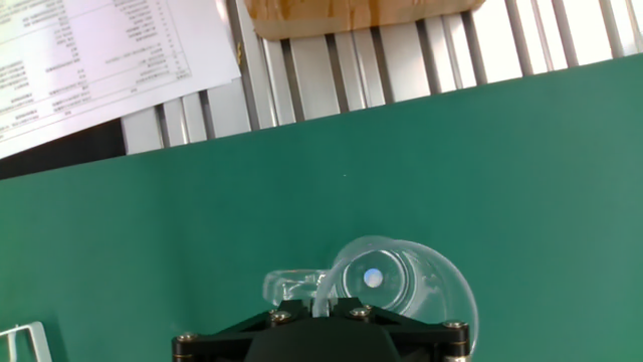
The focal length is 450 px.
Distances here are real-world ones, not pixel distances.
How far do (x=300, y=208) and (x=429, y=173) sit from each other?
11.4 centimetres

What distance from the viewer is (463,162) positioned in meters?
0.39

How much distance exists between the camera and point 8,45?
1.332 feet

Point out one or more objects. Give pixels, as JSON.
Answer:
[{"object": "cup", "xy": [407, 282]}]

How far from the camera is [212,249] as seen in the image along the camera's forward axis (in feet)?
1.27

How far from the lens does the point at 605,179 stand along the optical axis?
0.38m

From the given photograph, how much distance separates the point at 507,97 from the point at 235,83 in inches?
9.24

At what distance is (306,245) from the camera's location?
38.5 centimetres

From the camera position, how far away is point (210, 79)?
398 mm

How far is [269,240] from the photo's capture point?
386 millimetres

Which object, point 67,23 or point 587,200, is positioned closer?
point 587,200

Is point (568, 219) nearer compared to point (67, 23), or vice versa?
point (568, 219)

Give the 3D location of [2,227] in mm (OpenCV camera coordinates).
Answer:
(-280, 35, 394)

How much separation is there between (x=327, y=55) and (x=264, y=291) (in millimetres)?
210

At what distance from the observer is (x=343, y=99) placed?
0.39 metres

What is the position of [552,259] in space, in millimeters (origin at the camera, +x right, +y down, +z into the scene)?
(188, 60, 377)

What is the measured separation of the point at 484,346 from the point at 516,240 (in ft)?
0.30
